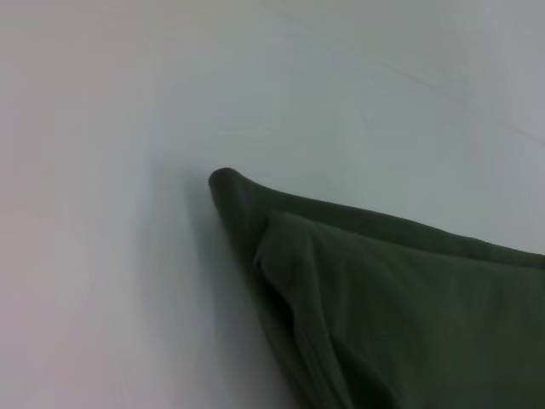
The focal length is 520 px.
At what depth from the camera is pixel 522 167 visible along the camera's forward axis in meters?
0.430

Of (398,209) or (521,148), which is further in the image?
(521,148)

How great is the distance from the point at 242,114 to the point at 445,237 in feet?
0.481

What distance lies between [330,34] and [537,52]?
0.373 metres

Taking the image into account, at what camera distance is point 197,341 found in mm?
198

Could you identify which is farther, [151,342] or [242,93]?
[242,93]

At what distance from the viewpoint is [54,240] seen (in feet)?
0.612

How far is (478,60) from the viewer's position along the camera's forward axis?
0.496 metres

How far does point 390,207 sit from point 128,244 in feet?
0.537

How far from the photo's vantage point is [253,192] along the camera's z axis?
0.245 m

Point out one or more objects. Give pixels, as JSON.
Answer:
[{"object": "shirt", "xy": [358, 290]}]

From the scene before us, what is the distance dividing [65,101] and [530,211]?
1.121 ft

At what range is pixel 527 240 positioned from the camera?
0.376m

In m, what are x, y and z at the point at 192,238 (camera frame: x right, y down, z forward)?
(-0.031, 0.013, 0.218)

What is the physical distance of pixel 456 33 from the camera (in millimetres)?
496

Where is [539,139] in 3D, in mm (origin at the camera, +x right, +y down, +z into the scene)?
(251, -63, 482)

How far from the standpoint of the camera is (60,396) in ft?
0.536

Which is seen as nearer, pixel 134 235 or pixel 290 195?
pixel 134 235
